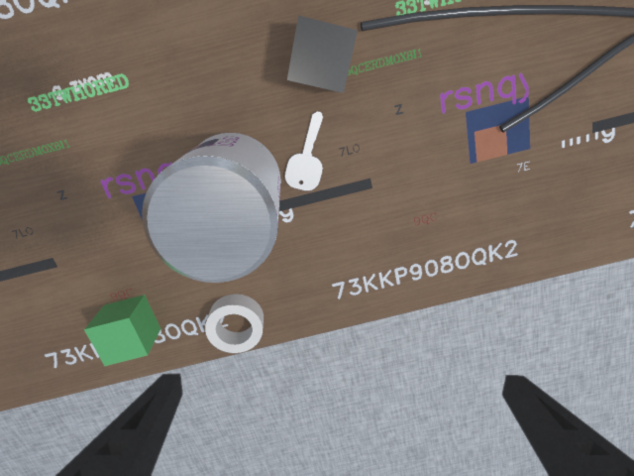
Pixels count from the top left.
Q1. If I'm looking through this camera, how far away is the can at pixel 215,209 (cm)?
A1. 21.4

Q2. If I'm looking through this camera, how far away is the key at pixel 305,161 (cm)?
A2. 31.4

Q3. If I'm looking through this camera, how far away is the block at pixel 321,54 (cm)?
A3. 25.5

